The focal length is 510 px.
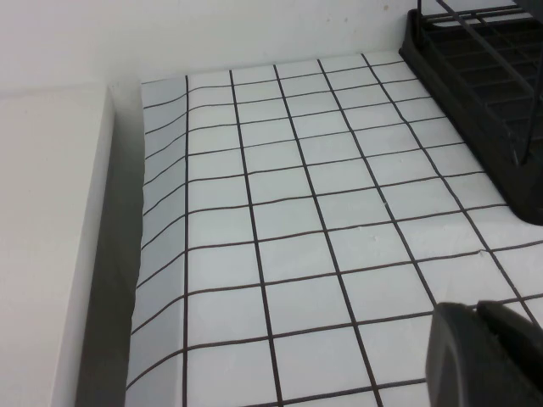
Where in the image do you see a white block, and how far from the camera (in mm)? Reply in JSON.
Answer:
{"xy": [51, 238], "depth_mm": 405}

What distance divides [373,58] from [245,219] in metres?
0.304

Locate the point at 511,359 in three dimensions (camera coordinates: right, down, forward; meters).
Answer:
(0.040, 0.026, 0.088)

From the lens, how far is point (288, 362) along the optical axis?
0.306 m

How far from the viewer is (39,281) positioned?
370 millimetres

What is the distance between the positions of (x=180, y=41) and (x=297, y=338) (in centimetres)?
38.7

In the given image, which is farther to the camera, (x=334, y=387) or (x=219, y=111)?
(x=219, y=111)

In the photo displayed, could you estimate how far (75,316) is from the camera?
1.157ft

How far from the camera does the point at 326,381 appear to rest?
0.967ft

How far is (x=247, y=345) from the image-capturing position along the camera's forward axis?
316 mm

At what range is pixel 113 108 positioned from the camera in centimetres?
59.2

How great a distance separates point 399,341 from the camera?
1.022 feet

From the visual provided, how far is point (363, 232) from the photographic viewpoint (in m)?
0.381

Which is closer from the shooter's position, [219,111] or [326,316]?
[326,316]

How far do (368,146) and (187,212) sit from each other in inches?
6.75

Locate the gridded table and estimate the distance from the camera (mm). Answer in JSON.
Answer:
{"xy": [288, 213], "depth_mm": 403}

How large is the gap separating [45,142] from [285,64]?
0.276m

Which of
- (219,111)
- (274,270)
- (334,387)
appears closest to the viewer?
(334,387)

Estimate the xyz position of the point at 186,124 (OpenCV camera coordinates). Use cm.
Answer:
(-8.8, -8.6, 52.1)
